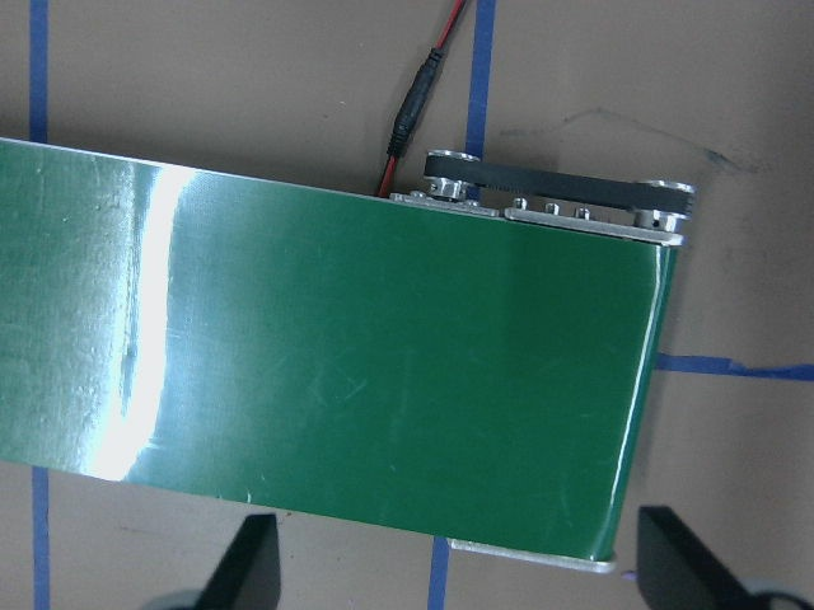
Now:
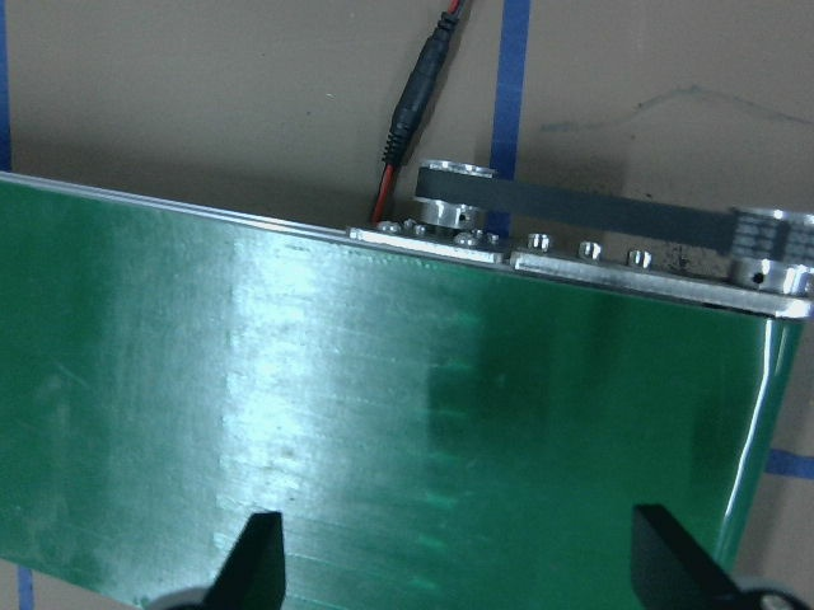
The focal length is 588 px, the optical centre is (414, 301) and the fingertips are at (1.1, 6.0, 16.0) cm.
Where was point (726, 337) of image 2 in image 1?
[636, 258]
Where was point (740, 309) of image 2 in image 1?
[644, 240]
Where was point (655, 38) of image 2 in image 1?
[575, 76]
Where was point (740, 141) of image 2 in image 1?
[629, 144]
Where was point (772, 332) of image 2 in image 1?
[661, 254]
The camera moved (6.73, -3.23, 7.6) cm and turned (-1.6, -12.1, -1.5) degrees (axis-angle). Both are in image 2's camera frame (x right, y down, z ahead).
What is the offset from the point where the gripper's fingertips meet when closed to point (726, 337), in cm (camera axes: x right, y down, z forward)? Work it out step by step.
Match in image 1: (636, 258)
Lens distortion: small
Corrected for the turn = (636, 258) rotated by (1.6, 12.1, 1.5) degrees = (795, 244)
Shift in y = 244 - 337 = -93 px
Pixels from centre = 244 - 301 = -57 px
Depth = (focal length · move down - pixels from centre · move ahead) / shift = (588 · (-3.23) - (-57) · 7.6) / (-93) = (-1899.24 - (-433.2)) / (-93) = -1466.04 / (-93) = 15.8 cm
Right of the camera = (x - centre x) · depth / focal length = (726 - 414) · 15.8 / 588 = 8.4 cm
Down from the camera = (y - centre y) · depth / focal length = (337 - 301) · 15.8 / 588 = 1.0 cm
Offset = (right, down, depth) - fingertips = (8.4, 1.0, 15.8) - (1.1, 6.0, 16.0) = (7.3, -5.0, -0.2) cm
Between the fingers? no
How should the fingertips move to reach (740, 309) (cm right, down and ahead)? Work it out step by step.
Match in image 1: (644, 240)
Lens distortion: small
Corrected for the turn = (644, 240) rotated by (1.6, 12.1, 1.5) degrees = (806, 224)
Shift in y = 224 - 309 = -85 px
Pixels from centre = 224 - 301 = -77 px
Depth = (focal length · move down - pixels from centre · move ahead) / shift = (588 · (-3.23) - (-77) · 7.6) / (-85) = (-1899.24 - (-585.2)) / (-85) = -1314.04 / (-85) = 15.5 cm
Right of the camera = (x - centre x) · depth / focal length = (740 - 414) · 15.5 / 588 = 8.6 cm
Down from the camera = (y - centre y) · depth / focal length = (309 - 301) · 15.5 / 588 = 0.2 cm
Offset = (right, down, depth) - fingertips = (8.6, 0.2, 15.5) - (1.1, 6.0, 16.0) = (7.5, -5.8, -0.5) cm
Between the fingers? no
